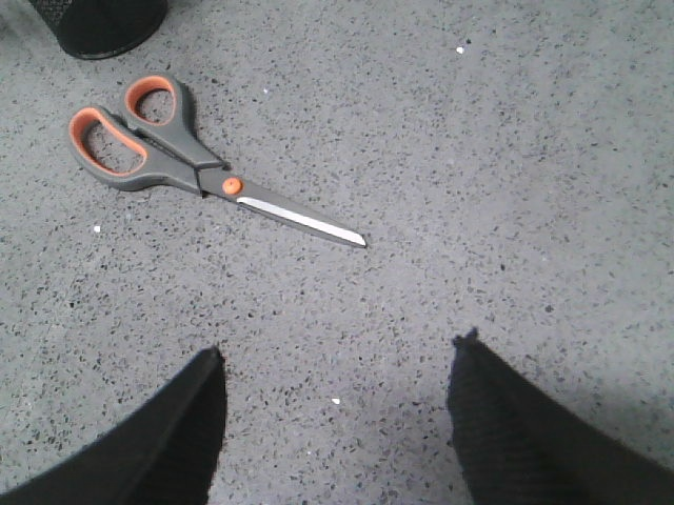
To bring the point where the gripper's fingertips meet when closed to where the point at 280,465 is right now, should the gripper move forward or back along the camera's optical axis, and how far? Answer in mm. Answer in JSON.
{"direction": "forward", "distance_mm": 100}

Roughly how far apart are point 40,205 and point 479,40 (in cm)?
28.0

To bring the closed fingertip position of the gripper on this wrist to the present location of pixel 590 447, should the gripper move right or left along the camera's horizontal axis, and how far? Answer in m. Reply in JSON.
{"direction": "right", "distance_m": 0.034}

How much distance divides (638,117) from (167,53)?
293 mm

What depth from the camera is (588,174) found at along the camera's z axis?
26.1 centimetres

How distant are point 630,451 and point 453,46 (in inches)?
11.38

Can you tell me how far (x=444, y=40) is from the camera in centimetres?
32.2

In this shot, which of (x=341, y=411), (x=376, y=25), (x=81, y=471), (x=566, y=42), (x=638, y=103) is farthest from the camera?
(x=376, y=25)

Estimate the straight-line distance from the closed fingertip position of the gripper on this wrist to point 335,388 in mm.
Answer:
117

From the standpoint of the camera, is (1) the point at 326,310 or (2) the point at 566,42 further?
(2) the point at 566,42

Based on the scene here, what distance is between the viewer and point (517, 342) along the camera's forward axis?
22.7 cm

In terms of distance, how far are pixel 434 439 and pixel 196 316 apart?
0.413 ft

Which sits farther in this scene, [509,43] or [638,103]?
[509,43]

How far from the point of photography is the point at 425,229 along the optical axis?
26.0cm

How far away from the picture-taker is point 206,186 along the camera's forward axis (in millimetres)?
285

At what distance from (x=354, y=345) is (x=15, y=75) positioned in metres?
0.31

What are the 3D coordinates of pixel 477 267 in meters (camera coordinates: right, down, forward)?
(0.065, 0.012, 0.246)

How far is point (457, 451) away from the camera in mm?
113

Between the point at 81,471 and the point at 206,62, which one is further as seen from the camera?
the point at 206,62

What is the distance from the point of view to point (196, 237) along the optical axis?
278 mm

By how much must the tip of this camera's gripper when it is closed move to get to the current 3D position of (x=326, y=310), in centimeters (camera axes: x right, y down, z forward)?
(-0.7, 0.1, 13.0)

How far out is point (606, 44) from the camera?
301 mm

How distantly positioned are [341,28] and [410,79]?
6.7 centimetres

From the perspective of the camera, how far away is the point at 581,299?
23.2 centimetres

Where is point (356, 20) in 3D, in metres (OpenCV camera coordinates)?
(0.010, -0.146, 0.343)

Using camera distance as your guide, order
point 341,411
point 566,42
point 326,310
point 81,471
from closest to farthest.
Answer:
point 81,471 → point 341,411 → point 326,310 → point 566,42

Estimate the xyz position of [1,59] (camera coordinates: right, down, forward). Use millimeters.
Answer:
(-246, -132, 376)
